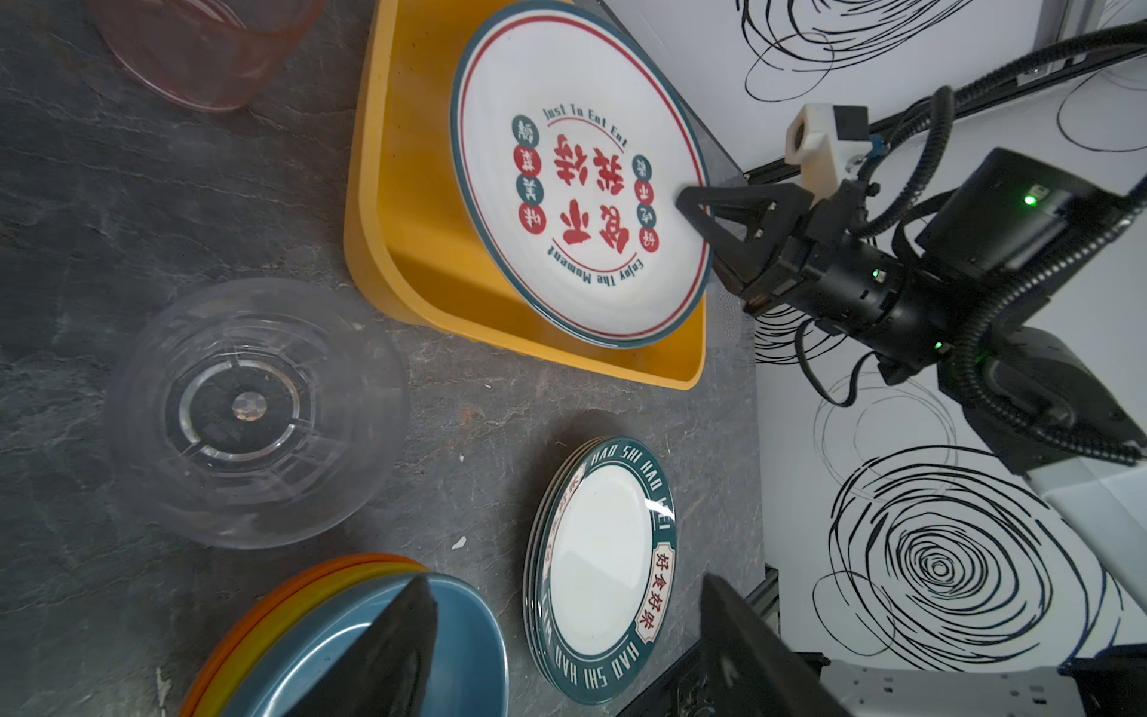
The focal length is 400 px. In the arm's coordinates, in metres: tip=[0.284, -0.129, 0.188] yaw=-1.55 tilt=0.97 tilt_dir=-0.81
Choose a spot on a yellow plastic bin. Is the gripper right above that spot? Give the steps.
Yellow plastic bin: at (424, 270)
Where the gripper would land: (315, 497)
Gap right in the image ≈ 0.055 m
Gap up in the image ≈ 0.132 m
Image right, in the arm's axes = (cos(yaw), sin(yaw)) = (cos(-1.55), sin(-1.55)) = (0.021, -1.000)
Image up, in the arm's axes = (-sin(yaw), cos(yaw)) = (1.000, 0.021)
Move = gap right × image right + gap up × image up = 0.055 × (0.021, -1.000) + 0.132 × (1.000, 0.021) = (0.133, -0.052) m
New position = tip + move = (0.284, -0.129) + (0.133, -0.052) = (0.417, -0.181) m
Length of the move = √(0.133² + (-0.052)²) = 0.143 m
Lined up (within 0.02 m)? 0.143 ≥ 0.02, so no
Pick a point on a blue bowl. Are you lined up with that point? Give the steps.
Blue bowl: at (468, 688)
Where the gripper would land: (315, 497)
Gap right in the image ≈ 0.049 m
Gap up in the image ≈ -0.082 m
Image right, in the arm's axes = (cos(yaw), sin(yaw)) = (cos(-1.55), sin(-1.55)) = (0.021, -1.000)
Image up, in the arm's axes = (-sin(yaw), cos(yaw)) = (1.000, 0.021)
Move = gap right × image right + gap up × image up = 0.049 × (0.021, -1.000) + (-0.082) × (1.000, 0.021) = (-0.081, -0.051) m
New position = tip + move = (0.284, -0.129) + (-0.081, -0.051) = (0.203, -0.180) m
Length of the move = √((-0.081)² + (-0.051)²) = 0.096 m
Lined up (within 0.02 m)? 0.096 ≥ 0.02, so no
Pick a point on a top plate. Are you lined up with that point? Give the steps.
Top plate: at (575, 145)
Where the gripper would land: (315, 497)
Gap right in the image ≈ 0.107 m
Gap up in the image ≈ 0.201 m
Image right, in the arm's axes = (cos(yaw), sin(yaw)) = (cos(-1.55), sin(-1.55)) = (0.021, -1.000)
Image up, in the arm's axes = (-sin(yaw), cos(yaw)) = (1.000, 0.021)
Move = gap right × image right + gap up × image up = 0.107 × (0.021, -1.000) + 0.201 × (1.000, 0.021) = (0.203, -0.103) m
New position = tip + move = (0.284, -0.129) + (0.203, -0.103) = (0.487, -0.232) m
Length of the move = √(0.203² + (-0.103)²) = 0.228 m
Lined up (within 0.02 m)? 0.228 ≥ 0.02, so no
